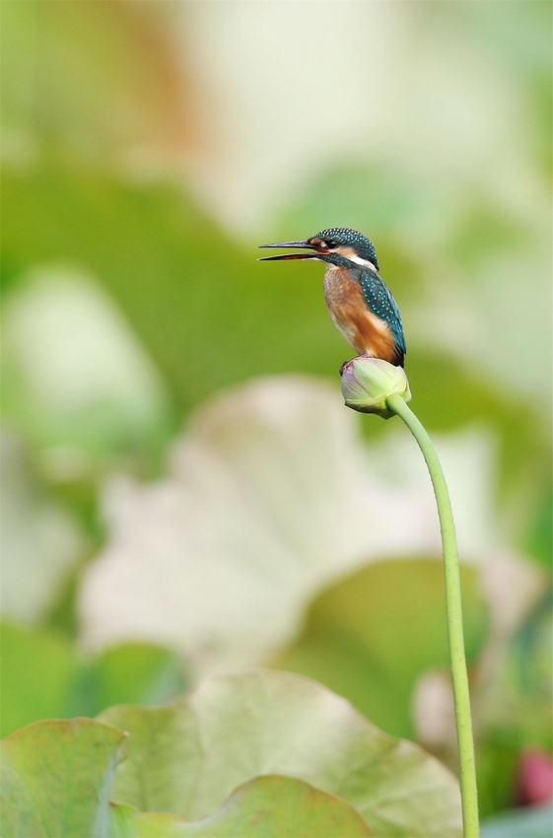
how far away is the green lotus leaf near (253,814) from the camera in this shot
36.4 inches

